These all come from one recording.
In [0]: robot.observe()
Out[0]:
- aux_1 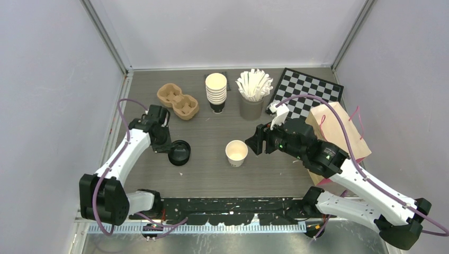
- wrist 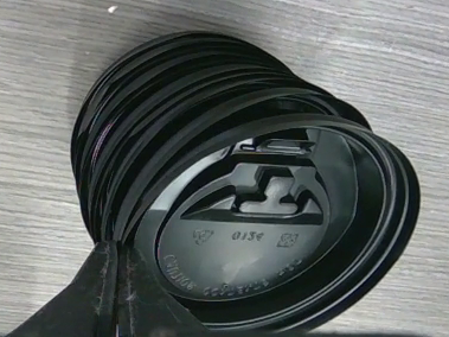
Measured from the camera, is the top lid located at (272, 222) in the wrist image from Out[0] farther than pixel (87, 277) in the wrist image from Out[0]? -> Yes
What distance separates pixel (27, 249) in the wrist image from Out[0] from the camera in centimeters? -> Pixel (27, 249) in the wrist image from Out[0] is at a depth of 23.0cm.
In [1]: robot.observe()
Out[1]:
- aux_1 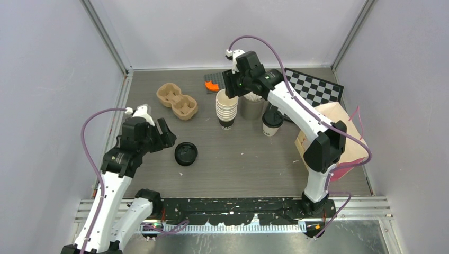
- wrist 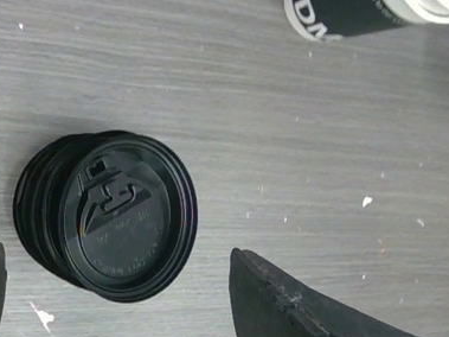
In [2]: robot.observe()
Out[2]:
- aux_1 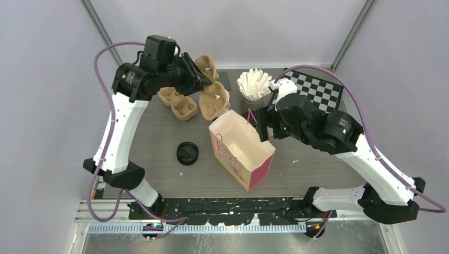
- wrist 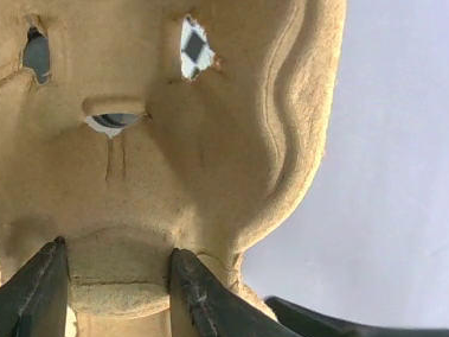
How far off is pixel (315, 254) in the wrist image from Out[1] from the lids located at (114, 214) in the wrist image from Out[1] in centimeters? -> The lids located at (114, 214) in the wrist image from Out[1] and pixel (315, 254) in the wrist image from Out[1] sit about 20.4cm from each other.
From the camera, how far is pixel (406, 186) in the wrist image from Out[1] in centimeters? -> Measured from the camera, pixel (406, 186) in the wrist image from Out[1] is 48.0cm away.
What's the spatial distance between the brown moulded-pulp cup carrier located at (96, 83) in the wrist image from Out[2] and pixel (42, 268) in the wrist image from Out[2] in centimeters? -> The straight-line distance between the brown moulded-pulp cup carrier located at (96, 83) in the wrist image from Out[2] and pixel (42, 268) in the wrist image from Out[2] is 6.3cm.
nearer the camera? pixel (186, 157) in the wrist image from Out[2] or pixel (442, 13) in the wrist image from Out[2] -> Of pixel (186, 157) in the wrist image from Out[2] and pixel (442, 13) in the wrist image from Out[2], nearest the camera position is pixel (186, 157) in the wrist image from Out[2].
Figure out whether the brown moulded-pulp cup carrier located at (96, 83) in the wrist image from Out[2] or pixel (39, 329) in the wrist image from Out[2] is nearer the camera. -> From the camera's viewpoint, the closer of pixel (39, 329) in the wrist image from Out[2] and the brown moulded-pulp cup carrier located at (96, 83) in the wrist image from Out[2] is pixel (39, 329) in the wrist image from Out[2].
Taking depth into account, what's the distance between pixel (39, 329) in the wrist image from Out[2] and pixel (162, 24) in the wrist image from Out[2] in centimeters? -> The distance from pixel (39, 329) in the wrist image from Out[2] to pixel (162, 24) in the wrist image from Out[2] is 8.9cm.
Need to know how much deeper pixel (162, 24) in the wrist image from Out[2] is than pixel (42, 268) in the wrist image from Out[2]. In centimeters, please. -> Pixel (162, 24) in the wrist image from Out[2] is more remote from the camera than pixel (42, 268) in the wrist image from Out[2] by 3.0cm.
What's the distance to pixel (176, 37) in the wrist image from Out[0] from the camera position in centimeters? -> Pixel (176, 37) in the wrist image from Out[0] is at a depth of 19.4cm.
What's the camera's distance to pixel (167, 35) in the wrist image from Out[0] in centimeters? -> Seen from the camera, pixel (167, 35) in the wrist image from Out[0] lies at a depth of 19.5cm.
